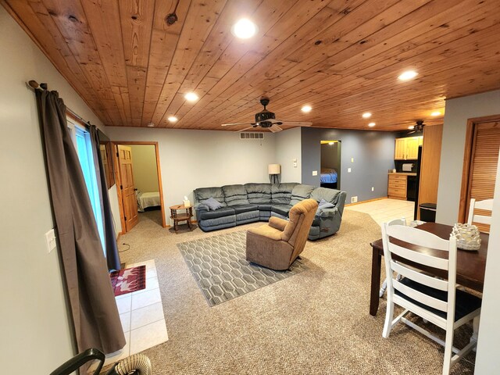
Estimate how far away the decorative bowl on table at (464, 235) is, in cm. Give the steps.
Edges: (451, 235), (480, 235)
Real span ≈ 23.9 cm
Span in pixels = 480 − 451 = 29 px
Focal length ≈ 210 px
Depth = focal length × real span ÷ span in pixels = 210 × 23.9 ÷ 29 = 173.1 cm
